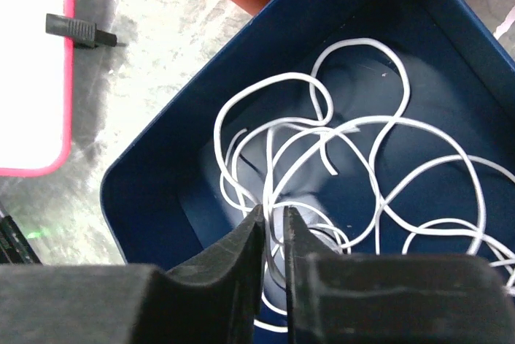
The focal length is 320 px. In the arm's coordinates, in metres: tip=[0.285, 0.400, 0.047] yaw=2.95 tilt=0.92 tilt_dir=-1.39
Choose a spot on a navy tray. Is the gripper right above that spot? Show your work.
Navy tray: at (476, 98)
Where the gripper would land: (303, 204)
Gap right in the image ≈ 0.084 m
Gap up in the image ≈ 0.052 m
Image right, in the arm's axes = (cos(yaw), sin(yaw)) = (cos(2.95), sin(2.95)) = (-0.982, 0.190)
Image up, in the arm's axes = (-sin(yaw), cos(yaw)) = (-0.190, -0.982)
Move = gap right * image right + gap up * image up = 0.084 * (-0.982, 0.190) + 0.052 * (-0.190, -0.982) = (-0.092, -0.035) m
Goal = tip + move = (0.285, 0.400) + (-0.092, -0.035) = (0.193, 0.365) m
Distance to move = sqrt((-0.092)^2 + (-0.035)^2) = 0.098 m
Lined up (within 0.02 m)? 0.098 >= 0.02, so no
